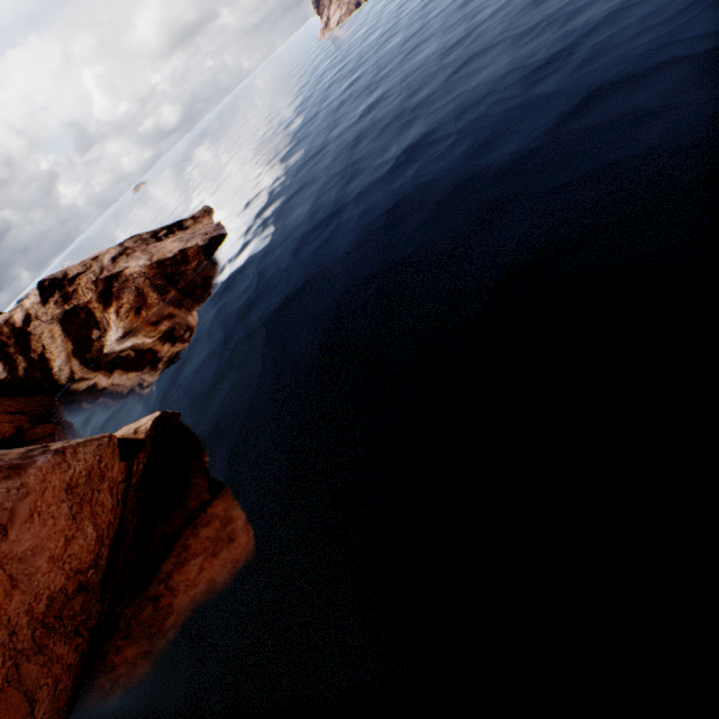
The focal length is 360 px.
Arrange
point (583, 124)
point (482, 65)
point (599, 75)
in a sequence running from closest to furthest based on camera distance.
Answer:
point (583, 124) → point (599, 75) → point (482, 65)

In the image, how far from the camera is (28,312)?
43.2m

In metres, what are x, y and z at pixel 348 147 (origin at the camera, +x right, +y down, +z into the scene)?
(-1.16, -22.94, 38.94)

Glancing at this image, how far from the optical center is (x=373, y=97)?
45.6 meters

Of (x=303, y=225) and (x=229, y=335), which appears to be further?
(x=303, y=225)

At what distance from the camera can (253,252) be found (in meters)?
36.3

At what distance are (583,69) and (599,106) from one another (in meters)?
5.35

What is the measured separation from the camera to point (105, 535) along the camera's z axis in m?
16.9

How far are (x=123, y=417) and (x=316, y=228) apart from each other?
74.7 feet

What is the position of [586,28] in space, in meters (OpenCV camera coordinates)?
(15.66, -22.78, 24.75)

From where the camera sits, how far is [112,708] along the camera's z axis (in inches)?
548

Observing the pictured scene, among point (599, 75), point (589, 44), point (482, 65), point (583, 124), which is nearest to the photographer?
point (583, 124)

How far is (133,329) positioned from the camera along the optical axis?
144 feet

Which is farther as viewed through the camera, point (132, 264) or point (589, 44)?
point (132, 264)

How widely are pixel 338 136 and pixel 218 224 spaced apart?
20.5 metres

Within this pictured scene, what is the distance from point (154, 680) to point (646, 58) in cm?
3676

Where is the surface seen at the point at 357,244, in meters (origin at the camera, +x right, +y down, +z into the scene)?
(-0.12, -7.98, 24.91)

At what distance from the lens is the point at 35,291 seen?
42.8 meters

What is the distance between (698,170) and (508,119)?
1354 centimetres

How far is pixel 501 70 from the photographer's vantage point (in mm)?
28562

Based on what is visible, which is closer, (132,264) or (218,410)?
(218,410)

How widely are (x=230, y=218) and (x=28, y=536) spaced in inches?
1752

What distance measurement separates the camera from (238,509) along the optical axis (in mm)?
16422
